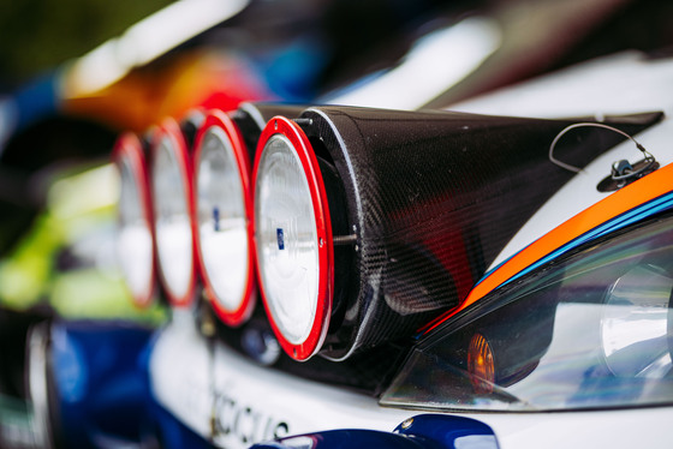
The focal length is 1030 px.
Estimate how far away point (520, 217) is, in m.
0.909
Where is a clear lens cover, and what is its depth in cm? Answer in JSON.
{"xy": [293, 240], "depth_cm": 86.4}
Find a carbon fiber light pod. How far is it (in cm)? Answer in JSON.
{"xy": [395, 211], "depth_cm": 82.4}
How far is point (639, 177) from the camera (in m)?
0.838
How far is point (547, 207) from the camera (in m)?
0.910
